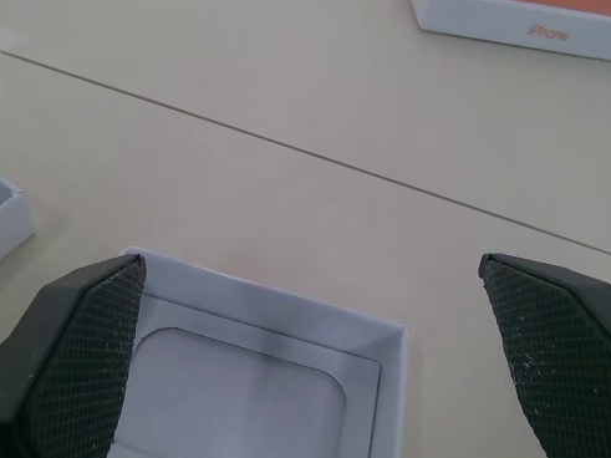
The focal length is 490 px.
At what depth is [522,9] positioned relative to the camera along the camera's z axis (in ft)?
1.215

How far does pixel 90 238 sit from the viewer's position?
190mm

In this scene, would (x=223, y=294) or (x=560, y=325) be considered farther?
(x=223, y=294)

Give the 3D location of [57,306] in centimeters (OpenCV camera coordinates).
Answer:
(-3.5, 1.1, 6.8)

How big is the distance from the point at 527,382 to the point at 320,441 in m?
0.091

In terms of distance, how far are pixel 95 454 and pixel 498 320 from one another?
77 mm

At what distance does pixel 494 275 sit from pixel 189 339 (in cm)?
11.2

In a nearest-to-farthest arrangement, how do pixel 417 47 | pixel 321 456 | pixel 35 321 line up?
pixel 35 321 → pixel 321 456 → pixel 417 47

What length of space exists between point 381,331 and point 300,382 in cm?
3.3

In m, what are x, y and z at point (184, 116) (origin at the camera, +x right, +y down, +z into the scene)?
(-0.064, -0.060, 0.257)

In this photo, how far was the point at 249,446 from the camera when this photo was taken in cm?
15.5

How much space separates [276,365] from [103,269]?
0.101 metres

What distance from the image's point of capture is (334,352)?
179mm

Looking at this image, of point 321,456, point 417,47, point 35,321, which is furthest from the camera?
point 417,47

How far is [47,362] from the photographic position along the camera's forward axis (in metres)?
0.059

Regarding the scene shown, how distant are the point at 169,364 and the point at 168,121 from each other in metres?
0.136

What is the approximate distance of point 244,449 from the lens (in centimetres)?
15.4

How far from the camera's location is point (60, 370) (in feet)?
0.200

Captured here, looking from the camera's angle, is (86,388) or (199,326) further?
(199,326)

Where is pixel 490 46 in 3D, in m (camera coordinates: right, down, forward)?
(0.140, -0.138, 0.383)

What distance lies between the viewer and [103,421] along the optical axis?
0.074 metres

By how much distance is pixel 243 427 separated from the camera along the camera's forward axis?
0.519 ft

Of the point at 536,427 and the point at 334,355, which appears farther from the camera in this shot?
the point at 334,355
